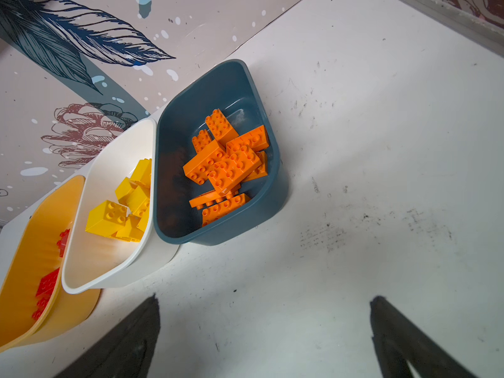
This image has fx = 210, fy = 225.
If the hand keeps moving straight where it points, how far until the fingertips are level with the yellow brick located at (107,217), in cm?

Looks like 18.5 centimeters.

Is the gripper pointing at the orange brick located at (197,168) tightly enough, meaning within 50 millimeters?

Nope

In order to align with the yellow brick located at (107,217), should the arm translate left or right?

From what I can see, left.

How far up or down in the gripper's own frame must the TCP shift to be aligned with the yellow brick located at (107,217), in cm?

The up/down move of the end effector in its own frame that lines it up with the yellow brick located at (107,217) is 8.1 centimeters down.

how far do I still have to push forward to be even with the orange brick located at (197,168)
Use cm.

The orange brick located at (197,168) is 22.3 centimeters ahead.

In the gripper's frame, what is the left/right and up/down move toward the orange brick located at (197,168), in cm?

The alignment correction needed for the orange brick located at (197,168) in gripper coordinates is 9.9 centimeters to the left and 2.7 centimeters down.

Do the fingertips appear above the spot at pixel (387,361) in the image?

Yep.

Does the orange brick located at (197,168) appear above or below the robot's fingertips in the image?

The orange brick located at (197,168) appears above the robot's fingertips in the image.

